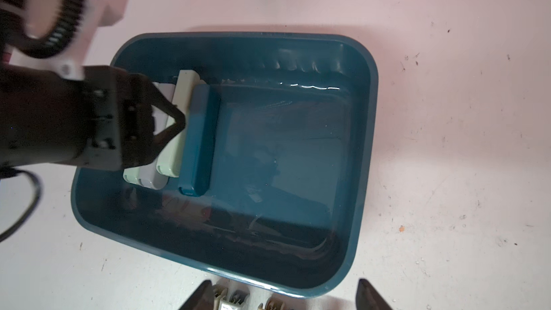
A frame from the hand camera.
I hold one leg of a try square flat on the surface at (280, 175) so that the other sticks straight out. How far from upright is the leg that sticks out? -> 1 degree
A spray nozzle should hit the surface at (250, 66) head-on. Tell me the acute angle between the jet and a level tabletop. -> 10 degrees
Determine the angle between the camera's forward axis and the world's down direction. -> 21 degrees
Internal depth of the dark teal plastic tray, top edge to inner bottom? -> 6.9 centimetres
